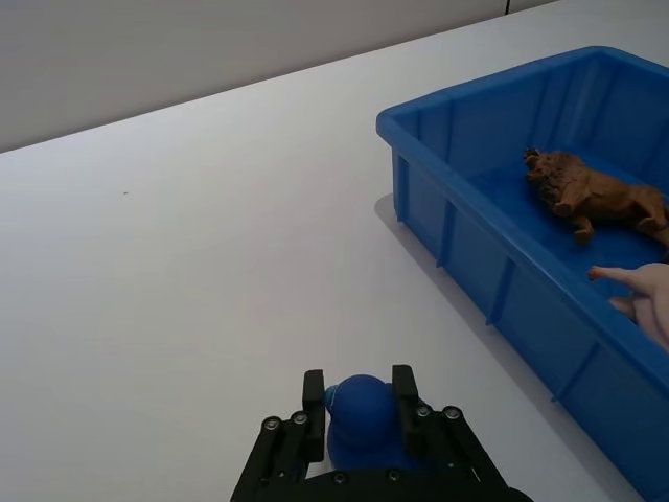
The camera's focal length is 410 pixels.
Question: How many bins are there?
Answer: One bin.

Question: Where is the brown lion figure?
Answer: The brown lion figure is in the blue bin, next to a pale pink toy.

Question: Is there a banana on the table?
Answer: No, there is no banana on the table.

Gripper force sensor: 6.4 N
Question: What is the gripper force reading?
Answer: The gripper force reading is 6.4 N.

Question: Give me the range from the camera to point (184, 295). Report lengths in cm.
Answer: 24

Question: closer to camera: the spot located at (647, 303) or point (626, 70)?
Answer: spot located at (647, 303)

